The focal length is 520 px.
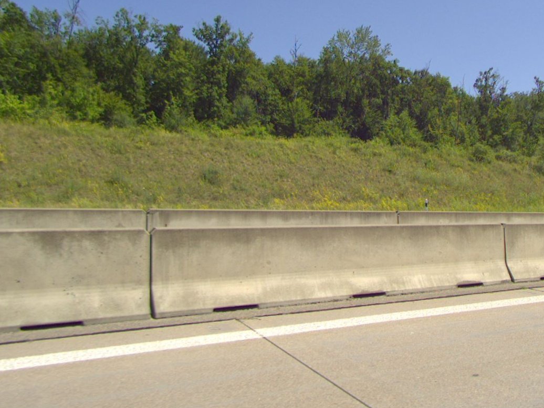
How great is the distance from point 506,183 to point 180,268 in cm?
4489

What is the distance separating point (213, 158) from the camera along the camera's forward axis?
3566cm

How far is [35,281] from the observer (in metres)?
5.91

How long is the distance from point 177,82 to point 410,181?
37885 mm

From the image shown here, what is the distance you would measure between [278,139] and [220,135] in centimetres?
448

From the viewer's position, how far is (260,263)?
22.6 feet

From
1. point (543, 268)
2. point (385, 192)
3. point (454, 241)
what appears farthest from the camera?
point (385, 192)

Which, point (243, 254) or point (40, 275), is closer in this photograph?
point (40, 275)

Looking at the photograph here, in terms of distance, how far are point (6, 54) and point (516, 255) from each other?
53311mm

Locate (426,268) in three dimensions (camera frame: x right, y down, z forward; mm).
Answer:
(2432, 971, 7934)

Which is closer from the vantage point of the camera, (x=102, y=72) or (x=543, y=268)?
(x=543, y=268)

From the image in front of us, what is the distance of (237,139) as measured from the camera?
127 ft

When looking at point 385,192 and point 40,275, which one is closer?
point 40,275

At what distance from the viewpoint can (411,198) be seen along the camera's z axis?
36713 mm

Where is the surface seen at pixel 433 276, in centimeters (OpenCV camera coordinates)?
(256, 110, 793)

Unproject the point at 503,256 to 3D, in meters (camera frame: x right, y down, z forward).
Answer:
(4.10, 0.90, 8.74)

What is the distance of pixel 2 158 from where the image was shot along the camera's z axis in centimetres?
3016

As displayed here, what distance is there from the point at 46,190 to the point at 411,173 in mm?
26603

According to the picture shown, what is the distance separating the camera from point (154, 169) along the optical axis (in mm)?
32917

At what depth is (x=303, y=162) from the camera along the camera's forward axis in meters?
38.5

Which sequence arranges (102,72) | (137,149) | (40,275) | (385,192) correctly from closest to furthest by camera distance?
(40,275), (137,149), (385,192), (102,72)

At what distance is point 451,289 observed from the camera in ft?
24.9

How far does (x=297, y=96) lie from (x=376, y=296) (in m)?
59.6
